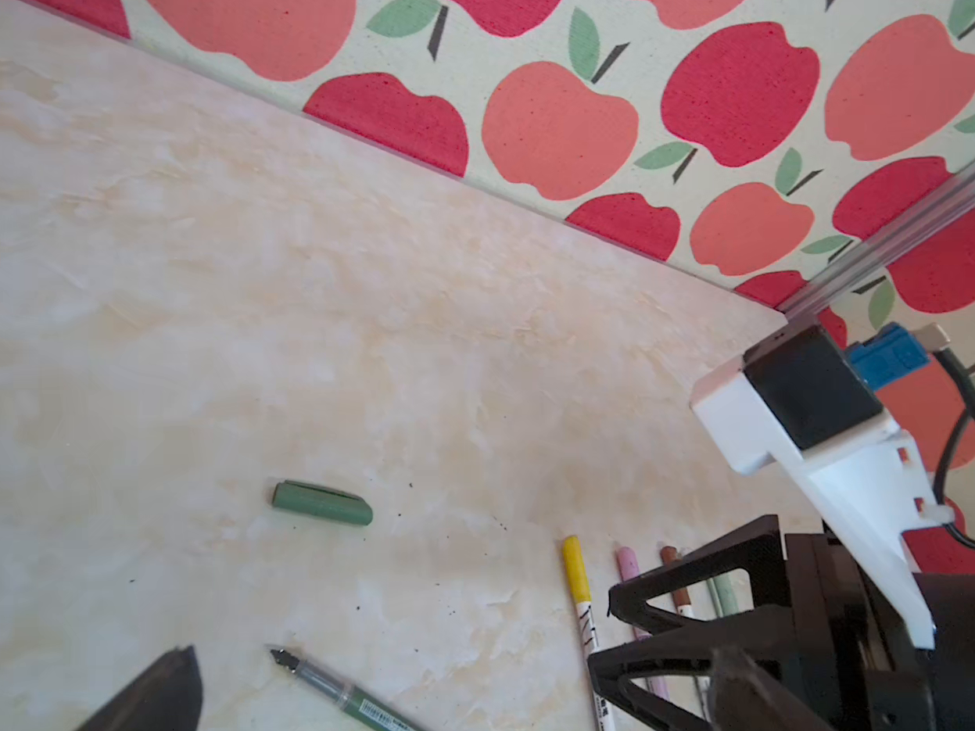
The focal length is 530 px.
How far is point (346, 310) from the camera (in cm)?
40.1
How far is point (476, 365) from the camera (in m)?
0.44
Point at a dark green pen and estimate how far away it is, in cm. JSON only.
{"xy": [331, 685], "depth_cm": 26.2}
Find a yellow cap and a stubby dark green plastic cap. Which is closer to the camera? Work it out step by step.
Yellow cap: at (570, 545), depth ≈ 37.5 cm
Stubby dark green plastic cap: at (310, 499), depth ≈ 30.2 cm
Comparison: 30.2 < 37.5
Closer to the camera: stubby dark green plastic cap
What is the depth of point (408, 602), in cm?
31.0
